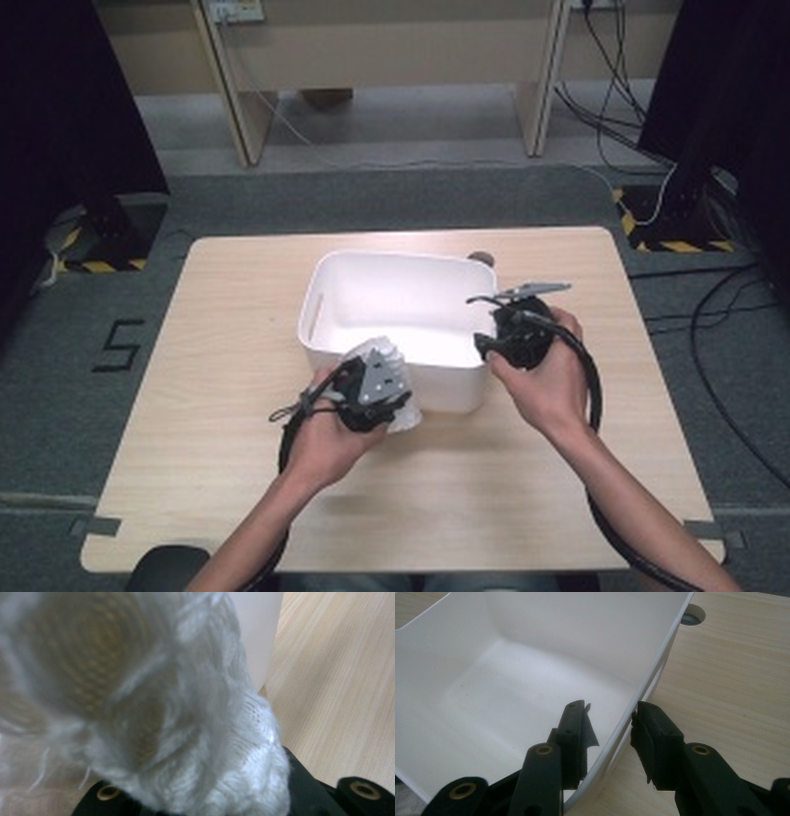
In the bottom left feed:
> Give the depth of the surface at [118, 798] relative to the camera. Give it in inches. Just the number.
2.4
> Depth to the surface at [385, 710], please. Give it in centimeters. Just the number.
17.7
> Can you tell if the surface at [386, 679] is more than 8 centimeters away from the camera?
yes
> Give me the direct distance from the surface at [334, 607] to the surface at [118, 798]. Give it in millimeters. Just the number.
310
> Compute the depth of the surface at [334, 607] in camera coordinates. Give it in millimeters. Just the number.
250
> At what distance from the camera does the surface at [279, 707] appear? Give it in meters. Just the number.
0.200
